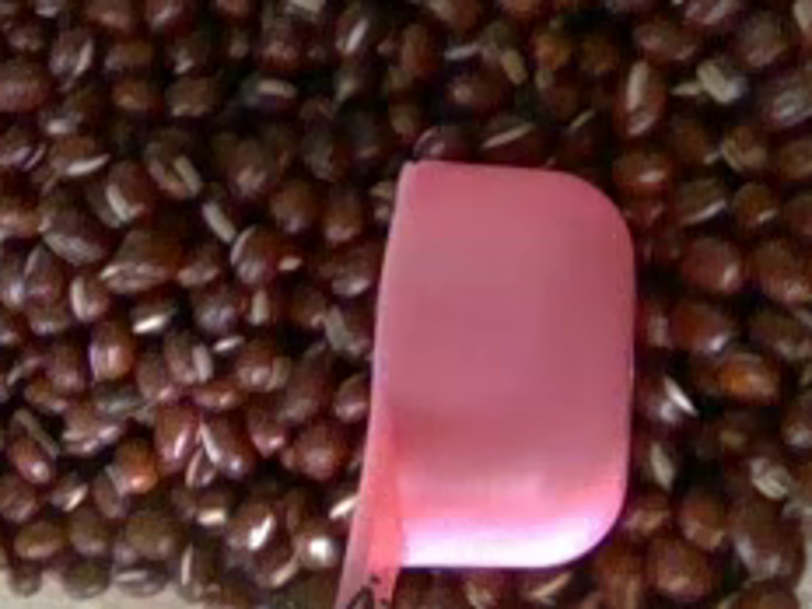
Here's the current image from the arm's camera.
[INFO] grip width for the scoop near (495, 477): 2.5 cm
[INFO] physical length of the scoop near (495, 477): 4.0 cm
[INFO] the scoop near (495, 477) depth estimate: 10.7 cm
